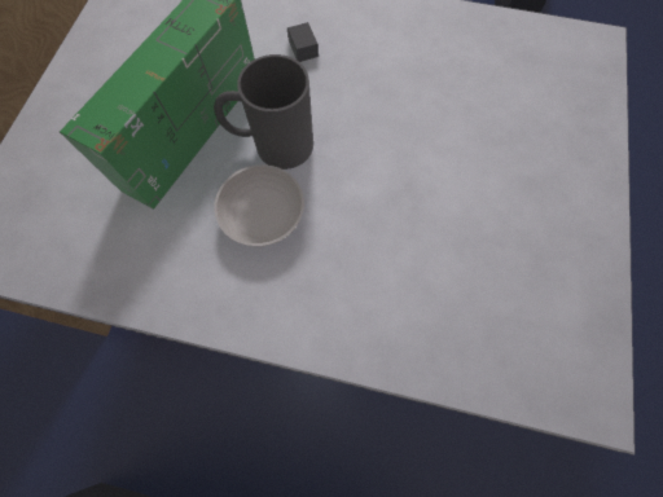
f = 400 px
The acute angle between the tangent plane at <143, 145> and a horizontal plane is 90°.
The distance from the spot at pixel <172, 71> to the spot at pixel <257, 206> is 168 mm.
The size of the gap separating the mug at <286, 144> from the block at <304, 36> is 99 mm.
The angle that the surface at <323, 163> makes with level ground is 0°.
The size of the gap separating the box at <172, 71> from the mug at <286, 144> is 27 mm.
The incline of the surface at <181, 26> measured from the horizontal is 0°.
